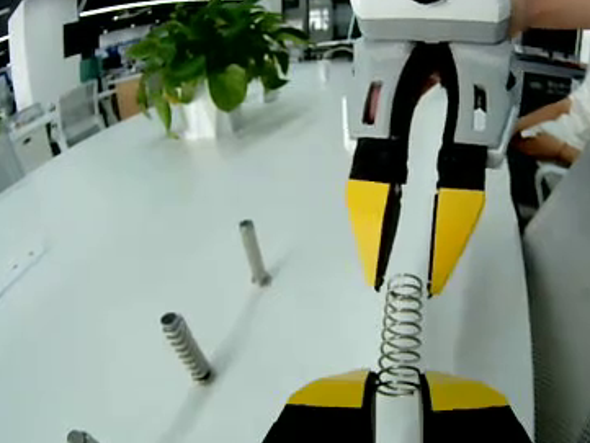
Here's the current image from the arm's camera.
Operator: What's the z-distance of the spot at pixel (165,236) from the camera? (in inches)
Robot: The spot at pixel (165,236) sits about 15.3 in away.
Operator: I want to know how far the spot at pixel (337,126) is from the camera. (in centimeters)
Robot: The depth is 65.8 cm.
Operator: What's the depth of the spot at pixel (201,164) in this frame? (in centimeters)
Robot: 57.6 cm, roughly.
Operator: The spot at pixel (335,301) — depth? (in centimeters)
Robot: Around 26.4 cm.
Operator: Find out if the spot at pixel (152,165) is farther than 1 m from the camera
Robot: No
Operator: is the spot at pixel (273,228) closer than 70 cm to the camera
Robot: Yes
